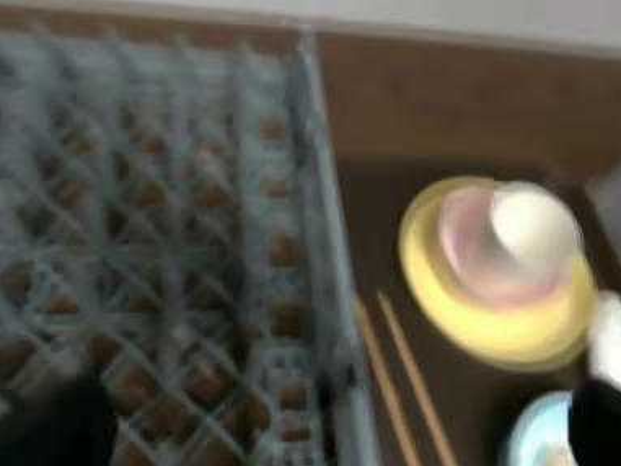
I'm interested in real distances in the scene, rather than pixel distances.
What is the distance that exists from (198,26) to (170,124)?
0.165 m

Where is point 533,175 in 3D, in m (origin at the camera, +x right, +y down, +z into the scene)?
(0.245, -0.063, 0.565)

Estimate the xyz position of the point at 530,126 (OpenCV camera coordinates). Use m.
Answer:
(0.265, -0.129, 0.619)

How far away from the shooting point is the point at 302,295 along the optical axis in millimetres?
420

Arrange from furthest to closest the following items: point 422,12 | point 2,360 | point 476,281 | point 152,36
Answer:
point 422,12 → point 152,36 → point 476,281 → point 2,360

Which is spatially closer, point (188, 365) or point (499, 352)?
point (188, 365)

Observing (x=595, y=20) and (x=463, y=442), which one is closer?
(x=463, y=442)

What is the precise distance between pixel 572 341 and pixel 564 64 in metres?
0.434

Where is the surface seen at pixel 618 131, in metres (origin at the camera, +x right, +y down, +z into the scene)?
(0.393, -0.130, 0.647)

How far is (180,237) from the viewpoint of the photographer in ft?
1.454

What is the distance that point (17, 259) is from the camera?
0.404 meters

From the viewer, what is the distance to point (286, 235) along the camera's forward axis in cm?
46.1

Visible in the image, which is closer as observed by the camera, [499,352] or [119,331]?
[119,331]

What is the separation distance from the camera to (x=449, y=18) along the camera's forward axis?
65.1 cm

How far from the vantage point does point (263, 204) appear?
0.470 metres

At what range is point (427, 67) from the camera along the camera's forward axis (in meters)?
0.643

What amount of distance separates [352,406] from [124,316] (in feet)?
0.615

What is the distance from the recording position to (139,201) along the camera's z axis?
17.87 inches

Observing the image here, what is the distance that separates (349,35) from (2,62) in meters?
0.375

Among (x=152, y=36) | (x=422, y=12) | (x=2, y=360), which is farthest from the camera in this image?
(x=422, y=12)

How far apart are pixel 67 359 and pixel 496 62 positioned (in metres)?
0.596

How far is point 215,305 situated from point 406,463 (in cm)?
18.4

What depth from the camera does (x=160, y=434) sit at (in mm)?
368
